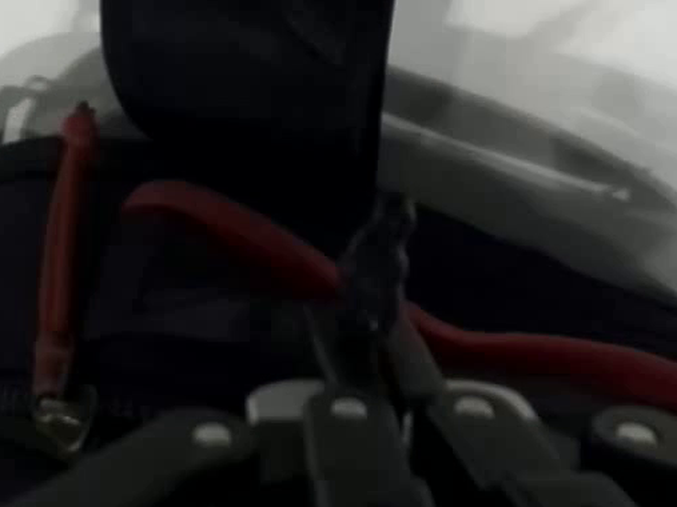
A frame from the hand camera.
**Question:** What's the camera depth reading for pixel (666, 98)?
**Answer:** 27.8 cm

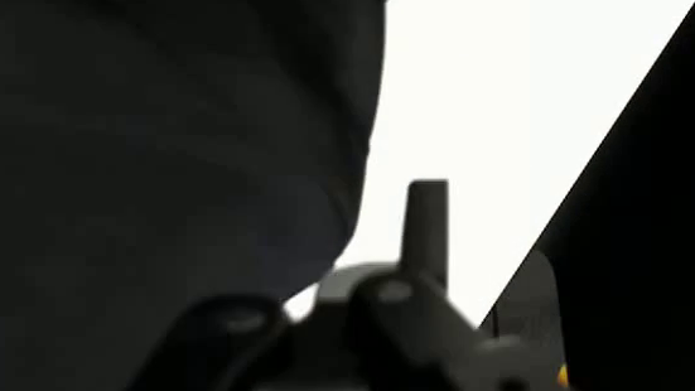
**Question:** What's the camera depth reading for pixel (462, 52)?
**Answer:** 40.3 cm

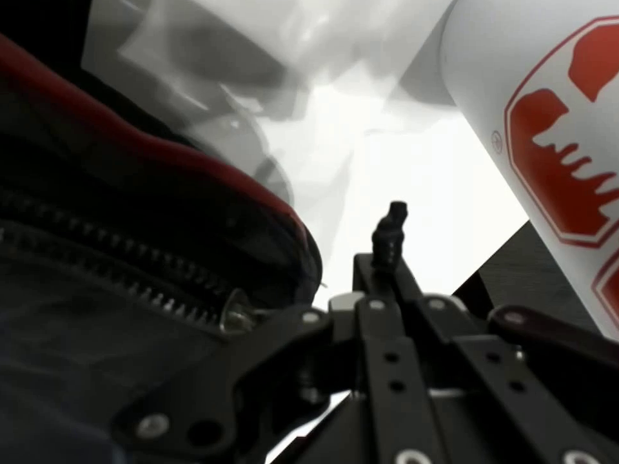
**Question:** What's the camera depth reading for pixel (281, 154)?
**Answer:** 27.5 cm

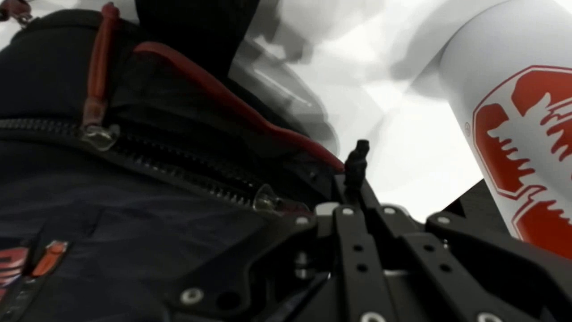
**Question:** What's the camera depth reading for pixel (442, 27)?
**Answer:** 24.4 cm

